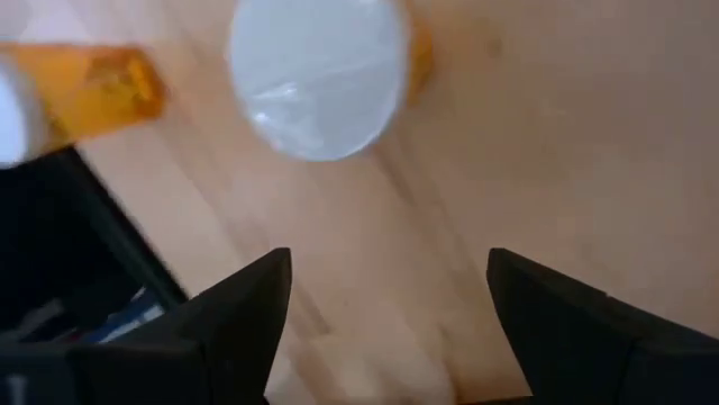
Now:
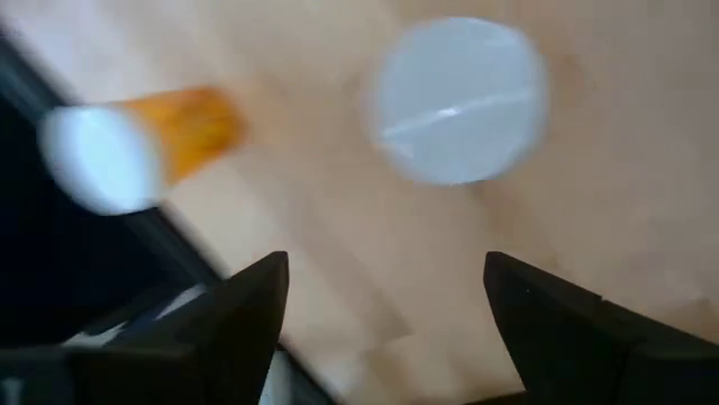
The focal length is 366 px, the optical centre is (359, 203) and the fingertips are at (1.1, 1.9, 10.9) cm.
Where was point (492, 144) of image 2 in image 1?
[355, 116]
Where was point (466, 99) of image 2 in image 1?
[327, 61]
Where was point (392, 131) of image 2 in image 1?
[256, 98]
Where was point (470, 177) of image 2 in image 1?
[342, 152]
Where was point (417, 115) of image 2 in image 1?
[276, 79]
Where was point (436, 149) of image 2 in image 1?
[300, 119]
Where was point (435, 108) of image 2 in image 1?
[294, 71]
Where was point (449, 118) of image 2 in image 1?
[310, 84]
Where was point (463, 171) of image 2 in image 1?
[334, 145]
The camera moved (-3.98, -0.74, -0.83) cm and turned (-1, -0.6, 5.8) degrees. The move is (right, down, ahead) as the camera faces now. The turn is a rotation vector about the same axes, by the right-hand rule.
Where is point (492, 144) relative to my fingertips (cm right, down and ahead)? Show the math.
Match in image 1: (355, 116)
Lens distortion: small
Without the rotation = (355, 116) rotated by (1, 0.6, -5.8) degrees = (350, 110)
Disparity in x = 350 − 492 = -142 px
Pixels from centre = 350 − 359 = -9 px
Depth = (focal length × move right − pixels from centre × move ahead) ÷ disparity = (366 × (-3.98) − (-9) × (-0.83)) ÷ (-142) = (-1456.68 − 7.47) ÷ (-142) = -1464.15 ÷ (-142) = 10.3 cm
Right of the camera = (x − centre x) × depth ÷ focal length = (492 − 359) × 10.3 ÷ 366 = 3.7 cm
Down from the camera = (y − centre y) × depth ÷ focal length = (144 − 203) × 10.3 ÷ 366 = -1.7 cm
From the fingertips = (right, down, depth) − fingertips = (3.7, -1.7, 10.3) − (1.1, 1.9, 10.9) = (2.6, -3.6, -0.6) cm
Between the fingers? no
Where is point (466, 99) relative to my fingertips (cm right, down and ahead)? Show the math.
Match in image 1: (327, 61)
Lens distortion: small
Without the rotation = (327, 61) rotated by (1, 0.6, -5.8) degrees = (316, 58)
Disparity in x = 316 − 466 = -150 px
Pixels from centre = 316 − 359 = -43 px
Depth = (focal length × move right − pixels from centre × move ahead) ÷ disparity = (366 × (-3.98) − (-43) × (-0.83)) ÷ (-150) = (-1456.68 − 35.69) ÷ (-150) = -1492.37 ÷ (-150) = 9.9 cm
Right of the camera = (x − centre x) × depth ÷ focal length = (466 − 359) × 9.9 ÷ 366 = 2.9 cm
Down from the camera = (y − centre y) × depth ÷ focal length = (99 − 203) × 9.9 ÷ 366 = -2.8 cm
From the fingertips = (right, down, depth) − fingertips = (2.9, -2.8, 9.9) − (1.1, 1.9, 10.9) = (1.8, -4.7, -1.0) cm
Between the fingers? no
